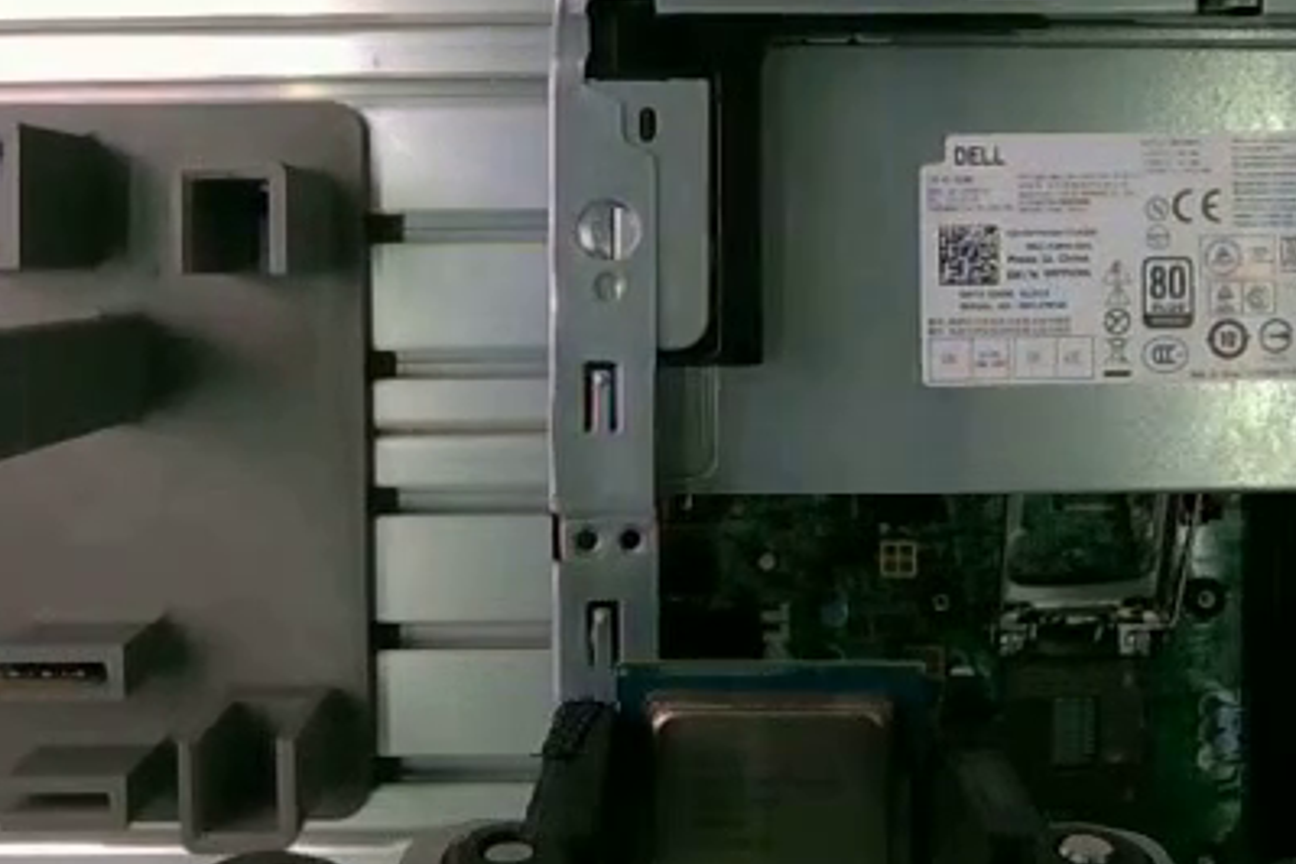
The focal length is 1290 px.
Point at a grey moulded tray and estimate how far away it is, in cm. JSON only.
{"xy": [17, 371], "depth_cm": 29.9}
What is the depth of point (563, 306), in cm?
20.4
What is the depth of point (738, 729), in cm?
15.2
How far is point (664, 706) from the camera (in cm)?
15.3
